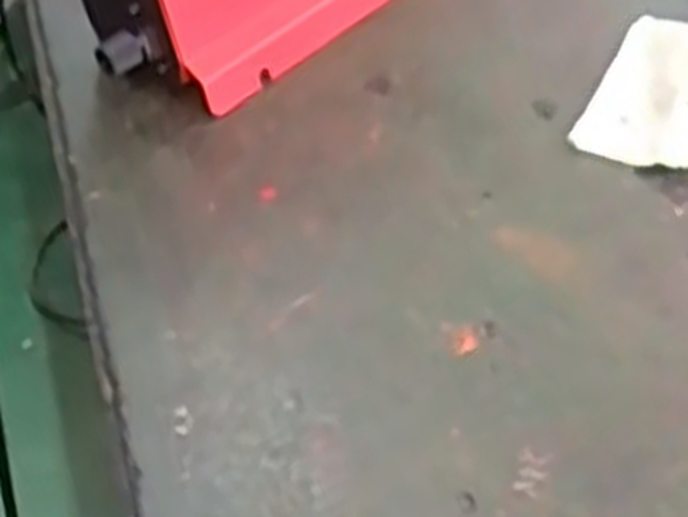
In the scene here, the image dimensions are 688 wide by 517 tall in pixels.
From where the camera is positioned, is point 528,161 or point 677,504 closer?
point 677,504

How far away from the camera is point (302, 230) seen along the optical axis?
46.7 cm

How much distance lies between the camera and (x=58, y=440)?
4.289 feet

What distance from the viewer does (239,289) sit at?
451 mm

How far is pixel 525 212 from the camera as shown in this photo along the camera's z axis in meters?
0.47

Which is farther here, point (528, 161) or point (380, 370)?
point (528, 161)

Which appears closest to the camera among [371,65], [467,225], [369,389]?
[369,389]

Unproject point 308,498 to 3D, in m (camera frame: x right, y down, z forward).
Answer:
(-0.011, 0.075, 0.395)

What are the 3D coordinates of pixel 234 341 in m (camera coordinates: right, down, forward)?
(-0.037, 0.028, 0.437)

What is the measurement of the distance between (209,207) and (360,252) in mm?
61

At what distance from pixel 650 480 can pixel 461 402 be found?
66mm

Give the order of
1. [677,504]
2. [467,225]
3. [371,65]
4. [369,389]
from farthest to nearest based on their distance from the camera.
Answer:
[371,65], [467,225], [369,389], [677,504]

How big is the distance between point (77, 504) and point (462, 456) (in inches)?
37.52

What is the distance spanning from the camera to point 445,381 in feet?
1.38

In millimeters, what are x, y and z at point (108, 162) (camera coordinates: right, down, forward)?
(-91, -37, 497)

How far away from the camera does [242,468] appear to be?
402 mm

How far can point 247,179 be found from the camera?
0.49m

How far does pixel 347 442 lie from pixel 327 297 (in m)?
0.06

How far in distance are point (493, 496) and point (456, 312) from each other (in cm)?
7.4

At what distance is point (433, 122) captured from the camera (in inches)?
19.98

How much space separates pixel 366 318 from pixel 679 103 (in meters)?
0.15

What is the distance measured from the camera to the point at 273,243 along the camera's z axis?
464mm

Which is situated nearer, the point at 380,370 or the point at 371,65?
the point at 380,370
